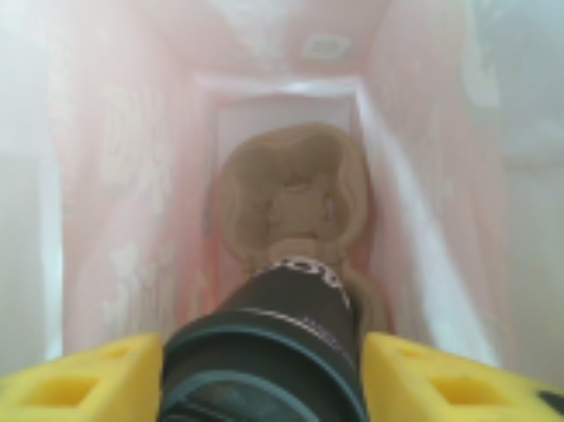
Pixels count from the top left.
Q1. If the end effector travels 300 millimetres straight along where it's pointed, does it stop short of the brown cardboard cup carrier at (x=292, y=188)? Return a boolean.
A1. False

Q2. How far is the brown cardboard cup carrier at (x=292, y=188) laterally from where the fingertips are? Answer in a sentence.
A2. With respect to the gripper tips, the lateral displacement of the brown cardboard cup carrier at (x=292, y=188) is 22 millimetres to the right.

